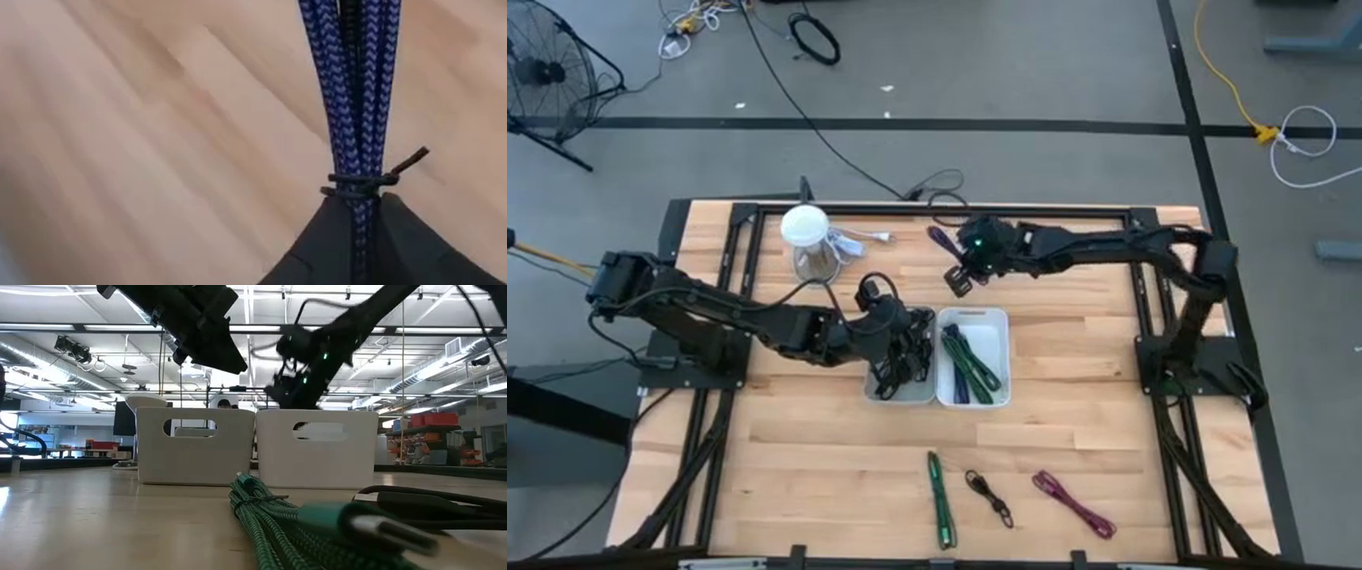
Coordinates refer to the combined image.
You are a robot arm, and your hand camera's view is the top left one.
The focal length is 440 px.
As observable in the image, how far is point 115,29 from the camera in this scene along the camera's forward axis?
244 mm

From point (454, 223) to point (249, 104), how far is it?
10.8cm

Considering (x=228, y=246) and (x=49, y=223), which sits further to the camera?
(x=49, y=223)

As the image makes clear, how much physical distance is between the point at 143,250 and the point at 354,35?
0.140 metres

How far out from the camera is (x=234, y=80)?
0.721 ft

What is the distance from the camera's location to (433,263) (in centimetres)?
6.7

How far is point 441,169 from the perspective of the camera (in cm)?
18.5

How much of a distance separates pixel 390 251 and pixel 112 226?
16.0 centimetres

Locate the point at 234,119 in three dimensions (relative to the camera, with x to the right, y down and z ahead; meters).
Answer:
(-0.008, -0.011, 0.213)

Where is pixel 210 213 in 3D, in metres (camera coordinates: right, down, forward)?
(-0.018, 0.032, 0.200)

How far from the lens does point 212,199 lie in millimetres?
202

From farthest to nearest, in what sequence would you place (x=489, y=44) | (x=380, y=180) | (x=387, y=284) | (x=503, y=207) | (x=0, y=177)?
1. (x=0, y=177)
2. (x=489, y=44)
3. (x=503, y=207)
4. (x=380, y=180)
5. (x=387, y=284)

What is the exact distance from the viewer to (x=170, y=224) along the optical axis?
20.2cm

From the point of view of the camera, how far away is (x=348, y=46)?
107mm

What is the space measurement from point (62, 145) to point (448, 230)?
7.24 inches

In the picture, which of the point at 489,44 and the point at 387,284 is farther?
the point at 489,44

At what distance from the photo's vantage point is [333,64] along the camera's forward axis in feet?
0.341

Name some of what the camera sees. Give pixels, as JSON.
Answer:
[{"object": "thin tie", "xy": [360, 181]}]
